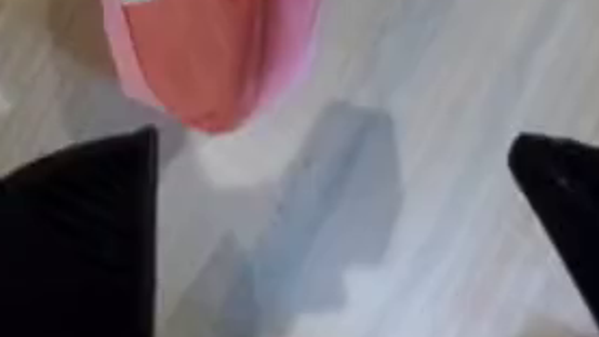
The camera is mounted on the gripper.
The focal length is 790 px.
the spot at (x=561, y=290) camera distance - 15 inches
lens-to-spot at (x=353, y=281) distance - 13 inches
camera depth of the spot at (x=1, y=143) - 11 inches
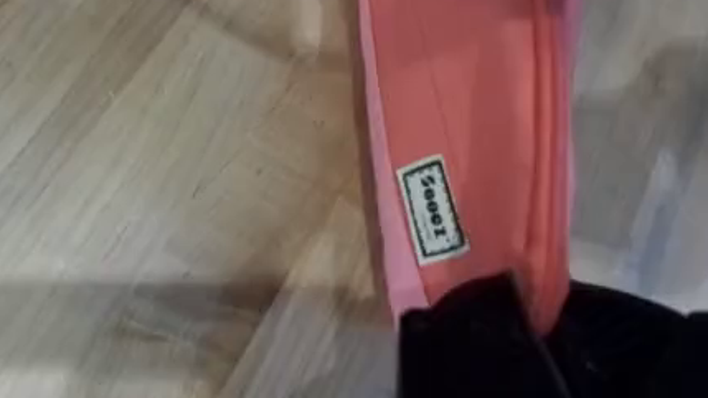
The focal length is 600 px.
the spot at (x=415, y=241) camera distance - 9 inches
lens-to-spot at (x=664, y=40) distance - 13 inches
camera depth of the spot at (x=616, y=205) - 12 inches
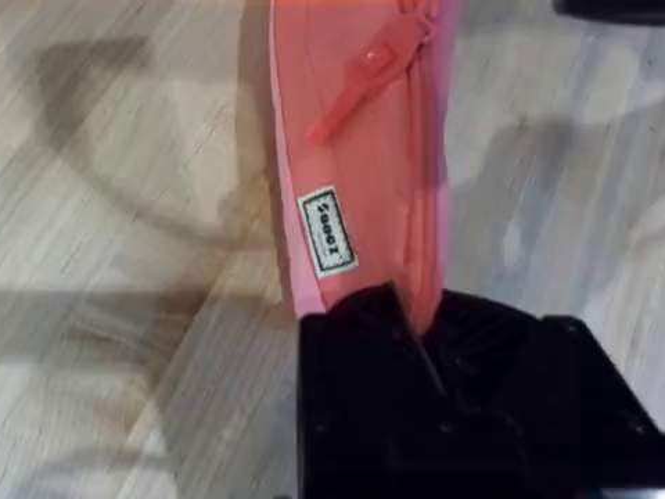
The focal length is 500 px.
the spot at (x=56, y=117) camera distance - 9 inches
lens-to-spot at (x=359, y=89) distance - 8 inches
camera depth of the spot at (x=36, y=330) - 8 inches
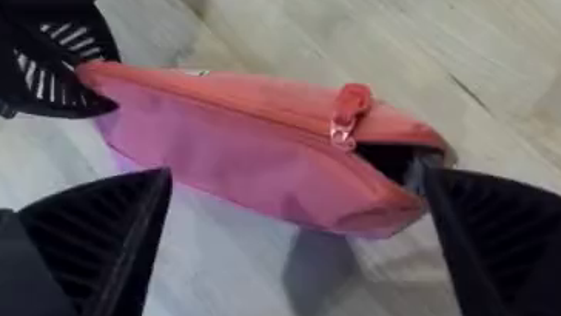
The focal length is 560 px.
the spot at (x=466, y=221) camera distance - 6 inches
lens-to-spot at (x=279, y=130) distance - 12 inches
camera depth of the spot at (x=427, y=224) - 14 inches
